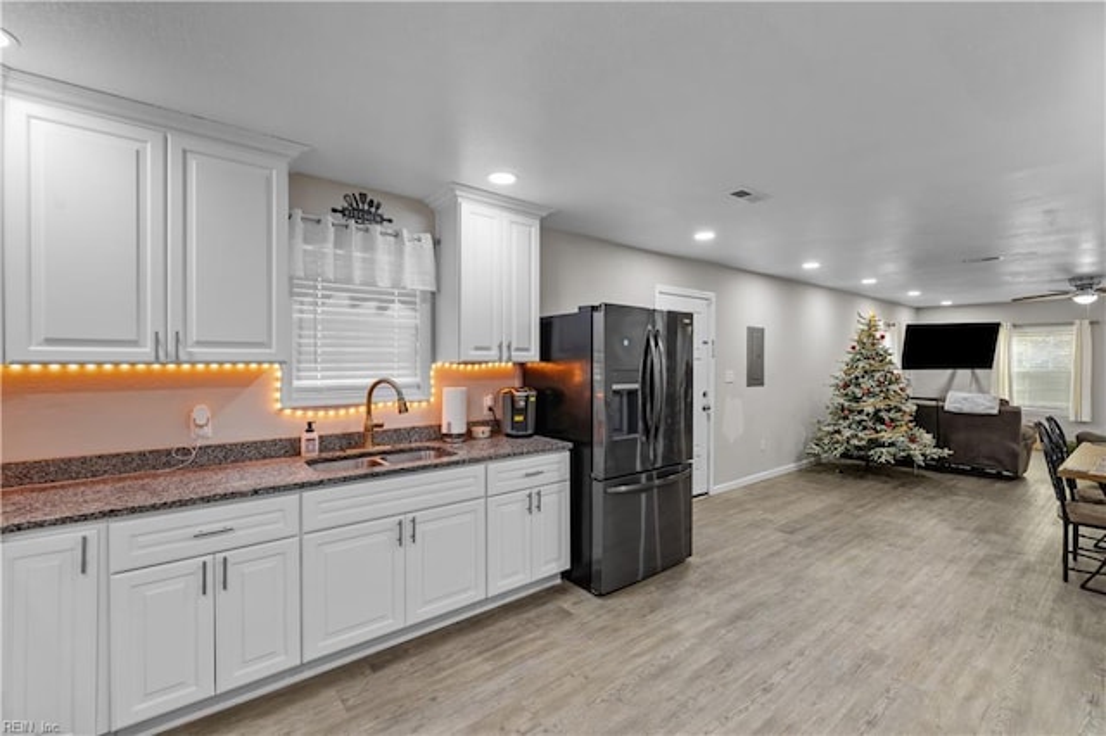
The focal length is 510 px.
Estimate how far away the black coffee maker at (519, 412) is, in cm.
349.2
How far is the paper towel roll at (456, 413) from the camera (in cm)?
335.2
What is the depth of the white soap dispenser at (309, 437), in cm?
282.4
